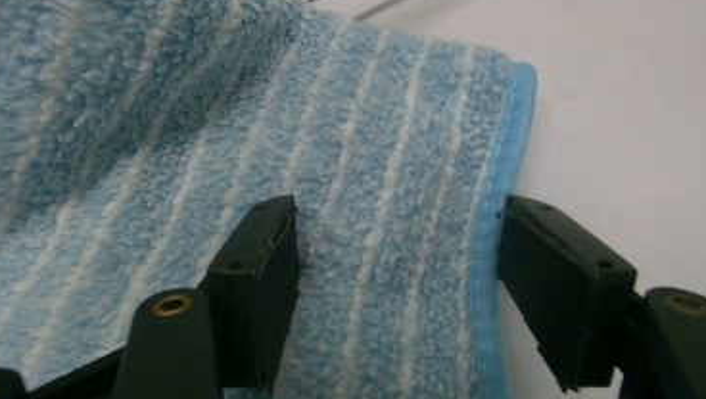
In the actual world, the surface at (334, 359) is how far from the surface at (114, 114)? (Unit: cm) Roughly 8.1 centimeters.
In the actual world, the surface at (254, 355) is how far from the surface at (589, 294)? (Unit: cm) Roughly 5.5 centimeters.
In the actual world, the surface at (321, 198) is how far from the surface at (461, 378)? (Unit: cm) Roughly 4.9 centimeters.
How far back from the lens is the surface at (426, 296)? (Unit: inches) Roughly 3.6 inches.
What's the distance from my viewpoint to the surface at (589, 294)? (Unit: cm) Roughly 6.7 centimeters.
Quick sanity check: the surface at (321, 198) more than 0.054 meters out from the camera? Yes.
